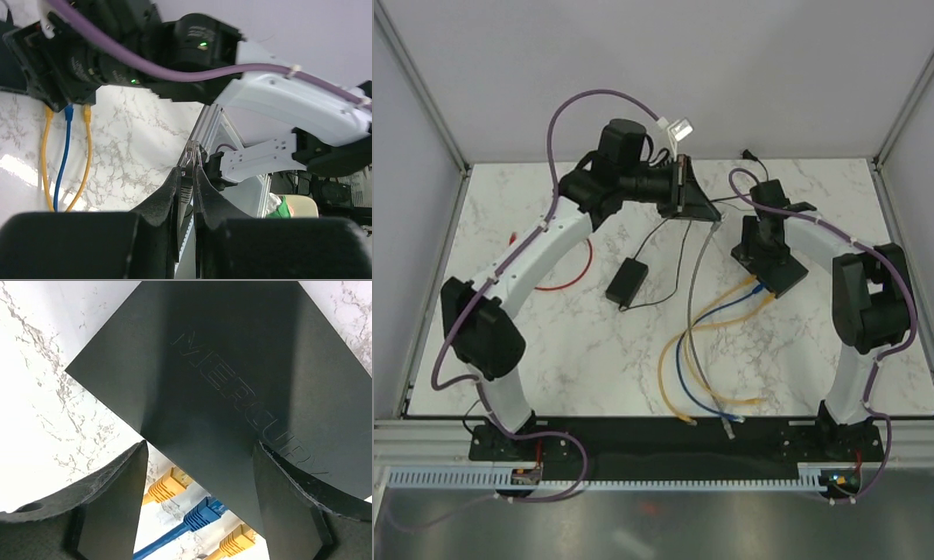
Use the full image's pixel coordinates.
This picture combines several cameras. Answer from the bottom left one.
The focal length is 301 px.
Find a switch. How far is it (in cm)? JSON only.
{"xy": [250, 371], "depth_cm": 13.4}
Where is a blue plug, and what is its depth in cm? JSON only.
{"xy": [206, 513], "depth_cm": 18.1}
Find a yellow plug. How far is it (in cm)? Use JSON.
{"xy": [166, 485], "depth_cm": 17.3}
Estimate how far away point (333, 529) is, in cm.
6.0
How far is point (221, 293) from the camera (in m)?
0.12
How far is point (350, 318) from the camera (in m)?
0.15
